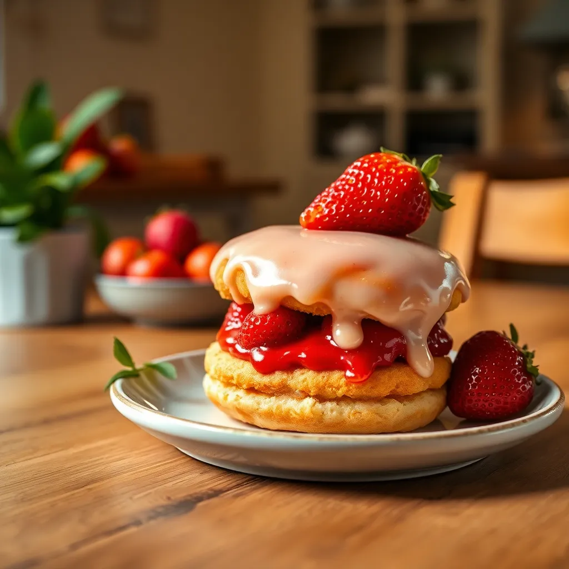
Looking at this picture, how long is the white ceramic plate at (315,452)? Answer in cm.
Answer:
Approx. 14.1 cm
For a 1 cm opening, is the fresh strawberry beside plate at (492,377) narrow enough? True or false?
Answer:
False
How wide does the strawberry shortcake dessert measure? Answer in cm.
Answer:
Approx. 9.2 cm
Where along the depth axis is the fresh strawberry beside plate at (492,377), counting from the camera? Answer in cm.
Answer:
Approx. 46.8 cm
